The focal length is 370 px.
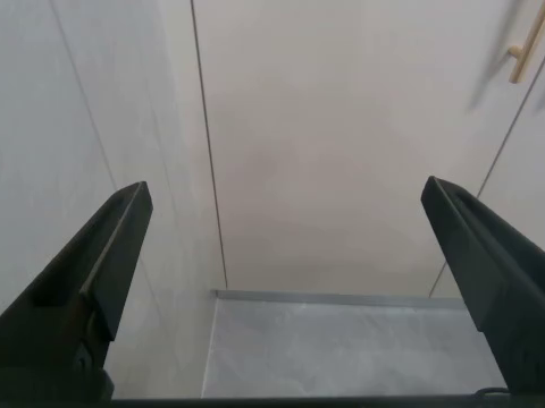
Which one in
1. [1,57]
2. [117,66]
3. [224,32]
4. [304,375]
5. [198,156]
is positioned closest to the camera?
[1,57]

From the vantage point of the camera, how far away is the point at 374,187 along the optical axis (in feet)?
1.809

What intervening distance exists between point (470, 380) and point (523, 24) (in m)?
0.655

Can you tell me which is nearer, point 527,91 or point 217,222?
point 527,91

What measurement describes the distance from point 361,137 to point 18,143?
1.317 ft

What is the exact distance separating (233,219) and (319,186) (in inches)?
6.03

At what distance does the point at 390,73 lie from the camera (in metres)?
0.430

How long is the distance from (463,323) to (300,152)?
60.8 centimetres

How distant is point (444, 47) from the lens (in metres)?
0.408

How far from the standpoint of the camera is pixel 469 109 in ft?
1.510

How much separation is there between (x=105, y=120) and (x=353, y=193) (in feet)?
1.263

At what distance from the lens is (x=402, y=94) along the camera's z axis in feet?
1.470

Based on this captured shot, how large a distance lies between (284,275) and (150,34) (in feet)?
1.595

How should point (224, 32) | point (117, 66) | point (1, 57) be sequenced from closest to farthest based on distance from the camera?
point (1, 57) → point (117, 66) → point (224, 32)

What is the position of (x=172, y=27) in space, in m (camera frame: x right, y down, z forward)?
(-0.110, -0.193, 0.398)

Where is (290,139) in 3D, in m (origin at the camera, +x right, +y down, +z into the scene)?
(0.023, -0.086, 0.496)

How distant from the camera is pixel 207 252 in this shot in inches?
25.92

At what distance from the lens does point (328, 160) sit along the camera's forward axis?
1.696ft

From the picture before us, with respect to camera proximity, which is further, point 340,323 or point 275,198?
point 340,323

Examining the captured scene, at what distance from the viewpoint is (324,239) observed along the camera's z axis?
24.87 inches

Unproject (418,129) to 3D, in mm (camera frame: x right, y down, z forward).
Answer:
(190, -97, 483)

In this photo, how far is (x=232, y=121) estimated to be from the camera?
0.478m

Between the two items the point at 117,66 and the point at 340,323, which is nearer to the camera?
the point at 117,66
